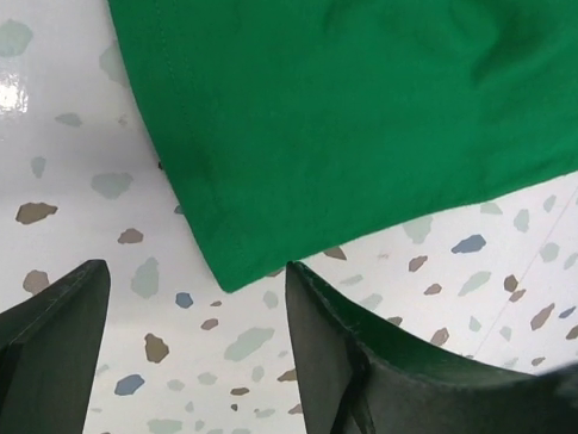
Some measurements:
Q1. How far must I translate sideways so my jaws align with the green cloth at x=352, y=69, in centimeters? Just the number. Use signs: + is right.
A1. 5.9

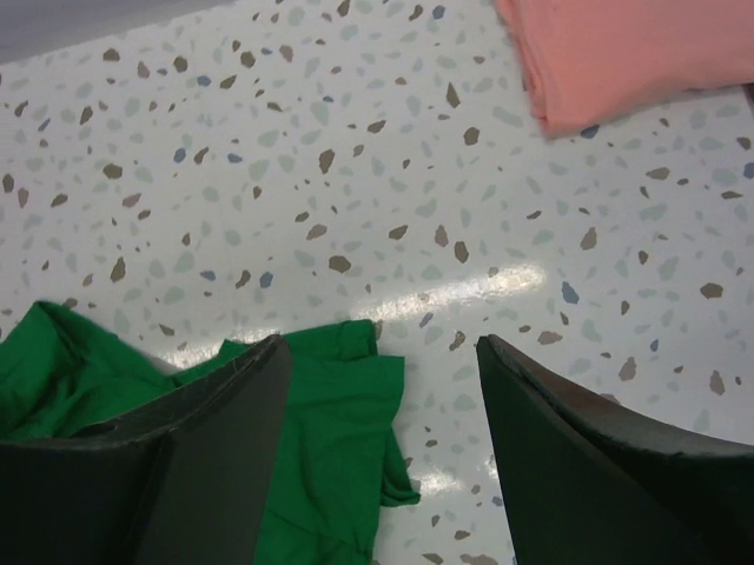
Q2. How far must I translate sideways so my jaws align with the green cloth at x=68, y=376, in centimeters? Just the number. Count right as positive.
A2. -28.9

